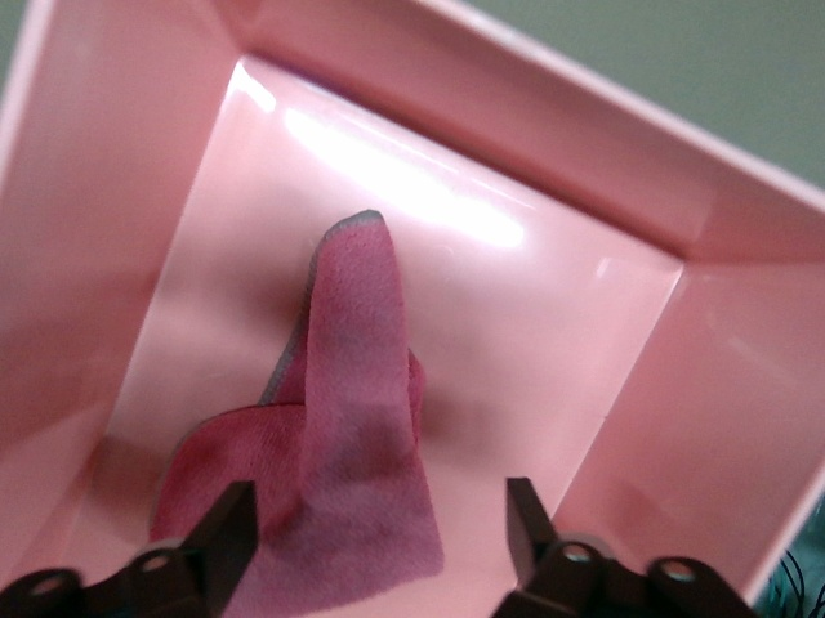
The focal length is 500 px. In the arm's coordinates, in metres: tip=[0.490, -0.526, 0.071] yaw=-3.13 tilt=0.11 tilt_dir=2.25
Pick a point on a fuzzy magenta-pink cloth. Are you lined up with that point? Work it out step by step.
Fuzzy magenta-pink cloth: at (348, 439)
Spot straight below the gripper: (382, 470)
Gap right in the image: about -0.012 m
Gap up in the image: about 0.011 m
Image right, in the arm's axes = (cos(yaw), sin(yaw)) = (cos(-3.13), sin(-3.13)) = (-1.000, -0.012)
Image up, in the arm's axes = (-sin(yaw), cos(yaw)) = (0.012, -1.000)
Move = gap right * image right + gap up * image up = -0.012 * (-1.000, -0.012) + 0.011 * (0.012, -1.000) = (0.012, -0.011) m
Target = tip + move = (0.490, -0.526) + (0.012, -0.011) = (0.502, -0.537) m
Distance to move = sqrt(0.012^2 + (-0.011)^2) = 0.016 m
Lined up (within 0.02 m)? 0.016 < 0.02, so yes
